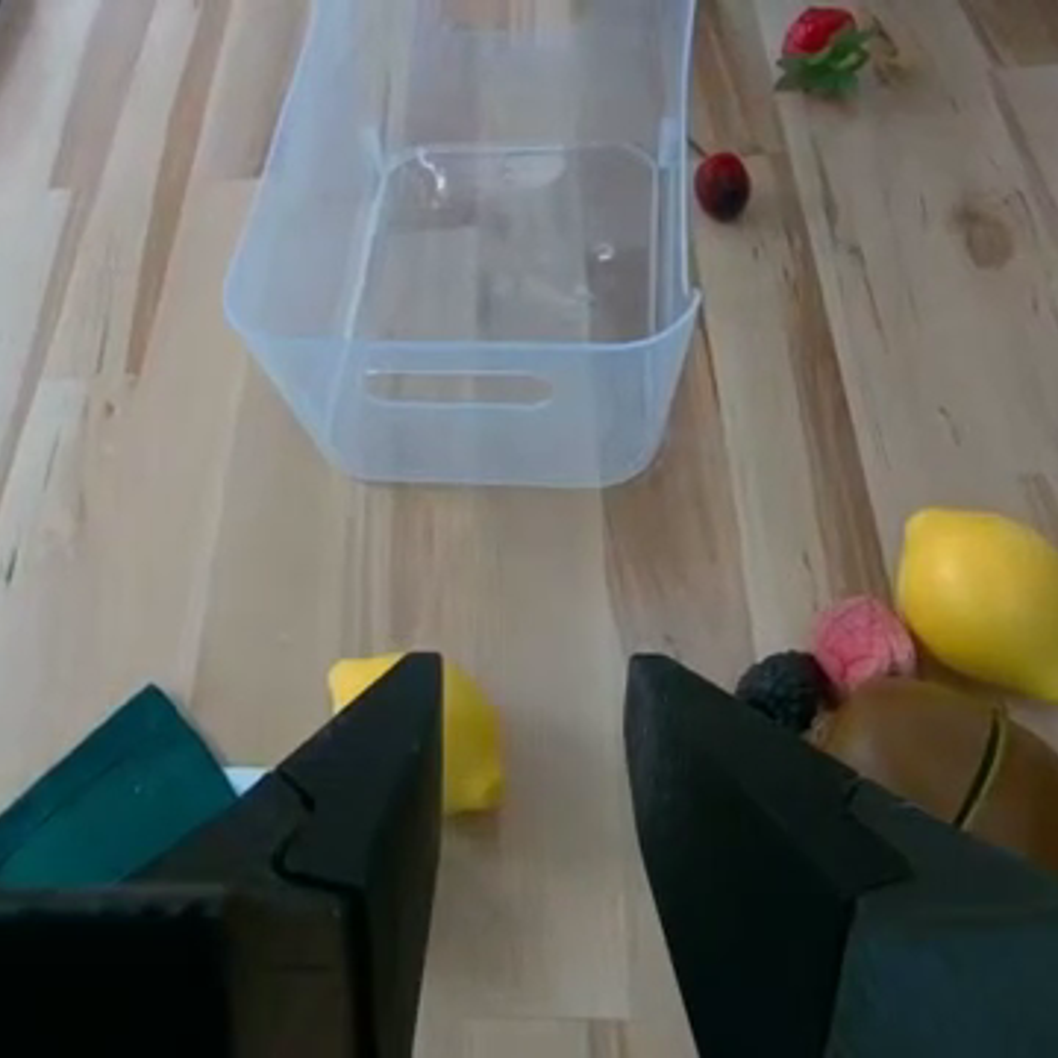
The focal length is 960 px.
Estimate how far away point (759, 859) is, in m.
0.071
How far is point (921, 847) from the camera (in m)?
0.064
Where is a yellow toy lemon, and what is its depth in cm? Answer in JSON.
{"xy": [468, 721], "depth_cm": 26.7}
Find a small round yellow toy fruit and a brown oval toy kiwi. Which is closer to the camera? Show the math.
Small round yellow toy fruit: at (991, 601), depth ≈ 25.8 cm
Brown oval toy kiwi: at (938, 745), depth ≈ 23.2 cm
Compare the depths: 23.2 < 25.8
Closer: brown oval toy kiwi
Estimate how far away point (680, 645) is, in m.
0.298
